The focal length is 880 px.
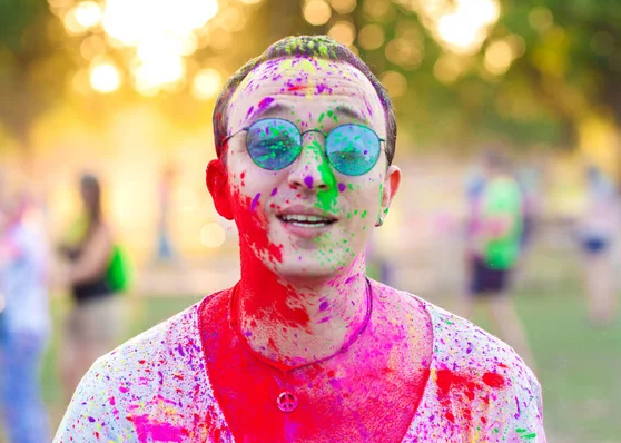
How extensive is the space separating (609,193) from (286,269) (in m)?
9.85

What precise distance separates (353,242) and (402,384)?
346 millimetres

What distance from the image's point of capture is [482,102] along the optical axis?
28725 millimetres

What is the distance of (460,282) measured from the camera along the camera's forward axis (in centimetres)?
1417

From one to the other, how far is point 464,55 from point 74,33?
39.7 feet

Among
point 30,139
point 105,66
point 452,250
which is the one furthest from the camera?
point 30,139

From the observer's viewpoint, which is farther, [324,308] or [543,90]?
[543,90]

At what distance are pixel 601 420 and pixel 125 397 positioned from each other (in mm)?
5630

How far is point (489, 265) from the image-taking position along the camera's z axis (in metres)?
8.37

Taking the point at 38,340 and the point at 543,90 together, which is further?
the point at 543,90

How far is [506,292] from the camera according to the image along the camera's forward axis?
8583 millimetres

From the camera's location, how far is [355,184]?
1.96m

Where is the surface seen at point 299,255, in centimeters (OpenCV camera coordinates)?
(-2, 7, 192)

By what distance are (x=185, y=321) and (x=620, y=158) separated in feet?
94.5

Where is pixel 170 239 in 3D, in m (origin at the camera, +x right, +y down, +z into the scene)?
(-2.53, 0.33, 15.95)

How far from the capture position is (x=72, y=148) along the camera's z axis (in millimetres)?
64571

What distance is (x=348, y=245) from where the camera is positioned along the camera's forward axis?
6.41ft

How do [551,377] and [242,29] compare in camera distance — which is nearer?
[551,377]

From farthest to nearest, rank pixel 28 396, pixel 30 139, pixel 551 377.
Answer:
pixel 30 139 → pixel 551 377 → pixel 28 396

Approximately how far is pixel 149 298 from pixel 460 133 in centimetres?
2522

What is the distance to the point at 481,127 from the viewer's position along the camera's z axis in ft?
105

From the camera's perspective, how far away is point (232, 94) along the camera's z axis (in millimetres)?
2122

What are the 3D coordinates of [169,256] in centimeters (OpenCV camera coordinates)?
(-261, 65, 1631)
